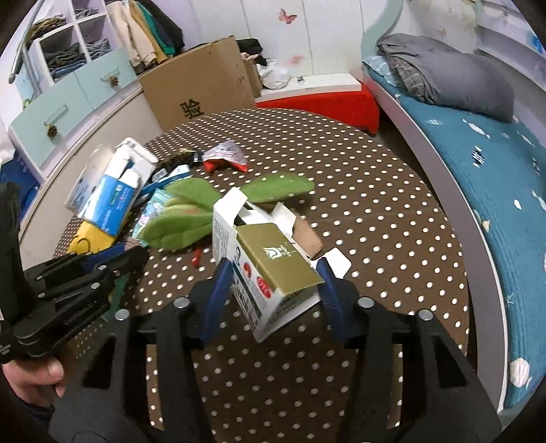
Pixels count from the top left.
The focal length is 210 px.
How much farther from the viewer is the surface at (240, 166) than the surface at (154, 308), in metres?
0.073 metres
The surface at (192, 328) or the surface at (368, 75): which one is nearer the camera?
The surface at (192, 328)
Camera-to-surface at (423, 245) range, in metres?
0.121 metres
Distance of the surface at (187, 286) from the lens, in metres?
0.146 metres
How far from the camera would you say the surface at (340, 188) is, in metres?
0.172 metres
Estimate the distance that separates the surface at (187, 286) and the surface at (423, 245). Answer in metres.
0.179 metres
